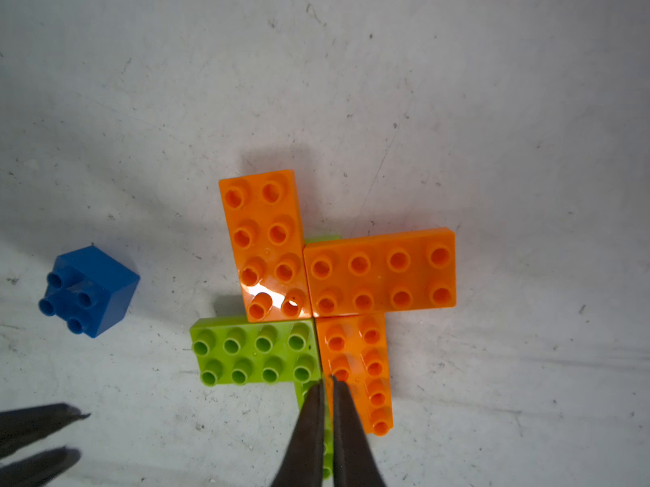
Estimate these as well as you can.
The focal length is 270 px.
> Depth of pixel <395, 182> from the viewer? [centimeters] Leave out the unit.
12.7
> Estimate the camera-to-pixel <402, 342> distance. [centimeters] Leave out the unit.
14.6
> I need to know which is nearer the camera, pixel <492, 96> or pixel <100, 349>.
pixel <492, 96>
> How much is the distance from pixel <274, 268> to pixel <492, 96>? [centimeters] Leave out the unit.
11.6
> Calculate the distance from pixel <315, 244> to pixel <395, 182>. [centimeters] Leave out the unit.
4.6
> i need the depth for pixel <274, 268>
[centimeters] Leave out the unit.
12.2
